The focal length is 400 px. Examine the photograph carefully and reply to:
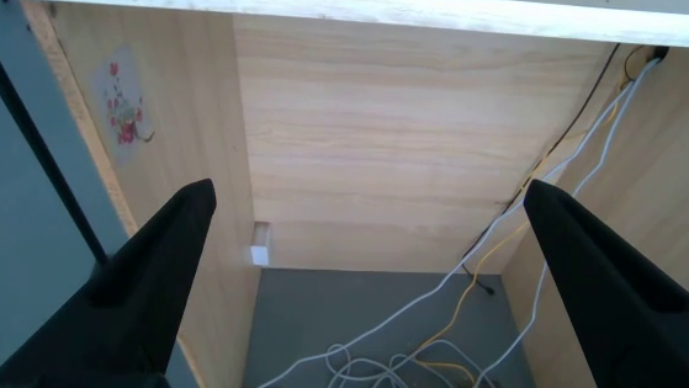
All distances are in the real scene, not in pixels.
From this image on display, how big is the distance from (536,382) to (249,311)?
2.550 feet

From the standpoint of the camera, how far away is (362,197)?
106.7cm

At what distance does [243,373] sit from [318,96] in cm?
69.8

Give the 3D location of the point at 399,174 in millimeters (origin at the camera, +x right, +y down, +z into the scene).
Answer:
(134, -46, 1016)

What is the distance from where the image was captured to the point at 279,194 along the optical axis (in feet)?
3.43

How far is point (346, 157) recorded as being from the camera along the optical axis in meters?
0.97

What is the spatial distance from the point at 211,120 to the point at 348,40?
306 millimetres

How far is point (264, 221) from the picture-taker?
1113mm

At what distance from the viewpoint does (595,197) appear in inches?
36.18

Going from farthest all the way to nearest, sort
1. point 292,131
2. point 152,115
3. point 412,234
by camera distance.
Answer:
point 412,234 → point 292,131 → point 152,115

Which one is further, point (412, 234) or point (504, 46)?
point (412, 234)

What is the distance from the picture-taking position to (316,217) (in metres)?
1.11

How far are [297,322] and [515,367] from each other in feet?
1.98

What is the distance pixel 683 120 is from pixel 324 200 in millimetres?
726

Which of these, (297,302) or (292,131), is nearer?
(292,131)

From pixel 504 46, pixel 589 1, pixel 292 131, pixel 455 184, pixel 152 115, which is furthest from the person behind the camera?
pixel 455 184

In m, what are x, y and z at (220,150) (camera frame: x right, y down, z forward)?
(-0.207, -0.071, 0.704)

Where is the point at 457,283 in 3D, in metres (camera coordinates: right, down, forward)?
(0.342, 0.273, 1.265)

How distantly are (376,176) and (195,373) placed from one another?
1.904 feet

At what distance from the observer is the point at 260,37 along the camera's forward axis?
775mm

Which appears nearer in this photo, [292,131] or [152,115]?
[152,115]

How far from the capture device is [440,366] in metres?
1.11

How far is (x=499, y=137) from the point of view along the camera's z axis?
0.95 m
